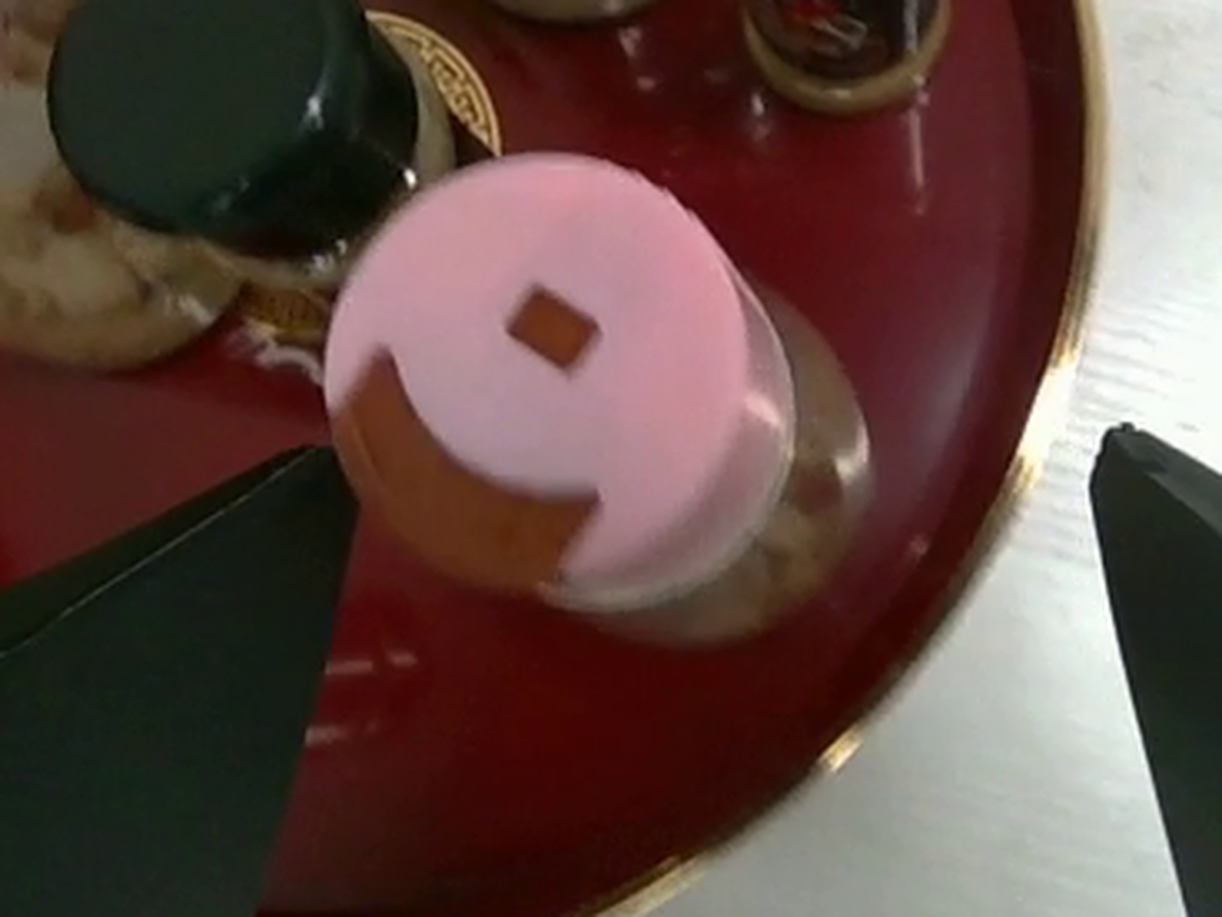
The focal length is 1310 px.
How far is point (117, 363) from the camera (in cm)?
25.5
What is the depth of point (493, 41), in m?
0.268
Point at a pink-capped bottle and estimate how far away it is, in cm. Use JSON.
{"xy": [599, 430], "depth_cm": 13.6}
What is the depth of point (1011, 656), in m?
0.230
